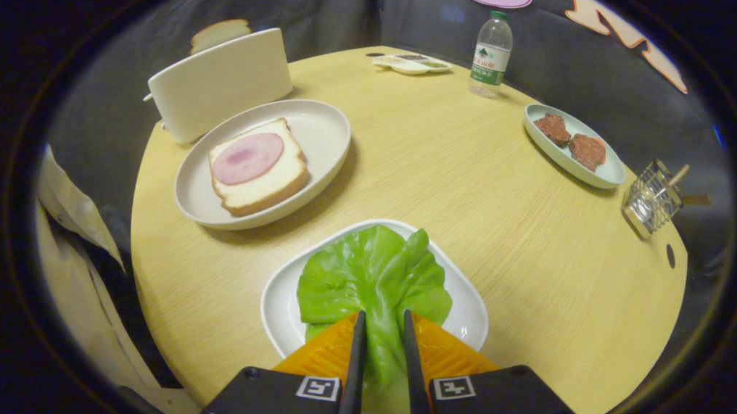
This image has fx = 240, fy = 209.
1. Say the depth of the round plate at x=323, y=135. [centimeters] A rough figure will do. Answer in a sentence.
From where the picture was taken, the round plate at x=323, y=135 is about 27 cm away.
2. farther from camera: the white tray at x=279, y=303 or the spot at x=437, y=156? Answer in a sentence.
Of the white tray at x=279, y=303 and the spot at x=437, y=156, the more remote from the camera is the spot at x=437, y=156.
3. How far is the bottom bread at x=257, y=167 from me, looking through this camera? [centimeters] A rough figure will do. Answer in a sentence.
The depth of the bottom bread at x=257, y=167 is 22 cm.
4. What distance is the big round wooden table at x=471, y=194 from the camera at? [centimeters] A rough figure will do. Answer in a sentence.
In camera coordinates, the big round wooden table at x=471, y=194 has a depth of 22 cm.
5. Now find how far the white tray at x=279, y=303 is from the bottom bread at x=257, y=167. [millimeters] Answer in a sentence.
Between the bottom bread at x=257, y=167 and the white tray at x=279, y=303, the distance is 146 mm.
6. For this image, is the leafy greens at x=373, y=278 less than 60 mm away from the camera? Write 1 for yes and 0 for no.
0
